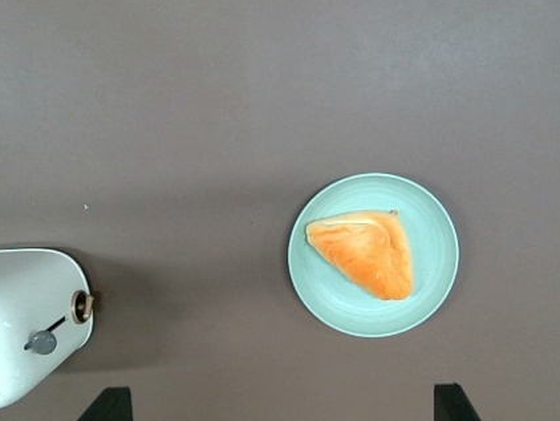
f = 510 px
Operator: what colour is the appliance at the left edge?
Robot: mostly white
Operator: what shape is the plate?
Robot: round
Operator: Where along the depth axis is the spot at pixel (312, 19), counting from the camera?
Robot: Roughly 57.5 cm
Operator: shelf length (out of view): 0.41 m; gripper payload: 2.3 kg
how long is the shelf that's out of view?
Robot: the shelf is 0.41 m long.
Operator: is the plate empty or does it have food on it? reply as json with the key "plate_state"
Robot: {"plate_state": "has food on it"}
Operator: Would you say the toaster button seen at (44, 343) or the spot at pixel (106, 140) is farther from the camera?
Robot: The spot at pixel (106, 140)
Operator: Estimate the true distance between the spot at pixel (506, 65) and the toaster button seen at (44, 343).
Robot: Roughly 57.2 cm
